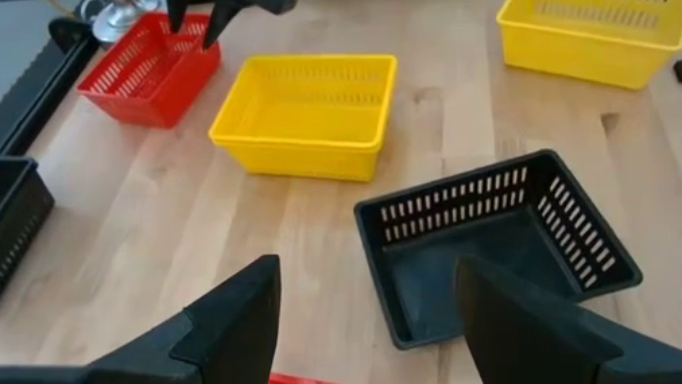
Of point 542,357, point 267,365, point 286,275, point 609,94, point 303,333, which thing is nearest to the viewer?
point 542,357

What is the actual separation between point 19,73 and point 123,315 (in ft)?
8.36

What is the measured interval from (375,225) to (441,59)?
0.800ft

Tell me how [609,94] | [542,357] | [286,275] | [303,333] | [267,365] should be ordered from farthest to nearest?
[609,94] → [286,275] → [303,333] → [267,365] → [542,357]

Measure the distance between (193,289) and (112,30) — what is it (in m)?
0.41

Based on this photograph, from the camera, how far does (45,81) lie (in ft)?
1.90

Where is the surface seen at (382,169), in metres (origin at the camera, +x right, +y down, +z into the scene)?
(0.038, -0.021, 0.411)

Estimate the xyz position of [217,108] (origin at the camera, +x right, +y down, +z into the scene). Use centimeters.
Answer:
(-14.3, -9.7, 50.3)

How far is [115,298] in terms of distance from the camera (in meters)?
0.37

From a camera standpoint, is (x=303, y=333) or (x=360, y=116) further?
(x=360, y=116)

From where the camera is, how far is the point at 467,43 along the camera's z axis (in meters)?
0.50

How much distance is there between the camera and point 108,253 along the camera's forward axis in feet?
1.33

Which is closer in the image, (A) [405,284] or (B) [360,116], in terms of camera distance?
(A) [405,284]

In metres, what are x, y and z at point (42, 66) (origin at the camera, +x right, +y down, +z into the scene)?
(-0.423, -0.178, 0.603)

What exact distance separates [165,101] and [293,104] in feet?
0.46

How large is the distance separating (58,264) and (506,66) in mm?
492

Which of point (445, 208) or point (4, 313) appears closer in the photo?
point (445, 208)

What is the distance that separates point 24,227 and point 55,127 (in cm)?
17.5

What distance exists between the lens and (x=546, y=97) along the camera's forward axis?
43.2 cm

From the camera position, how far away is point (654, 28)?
44.5cm

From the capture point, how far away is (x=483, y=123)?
425mm

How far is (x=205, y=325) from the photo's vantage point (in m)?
0.07

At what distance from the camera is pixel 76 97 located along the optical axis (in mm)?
564
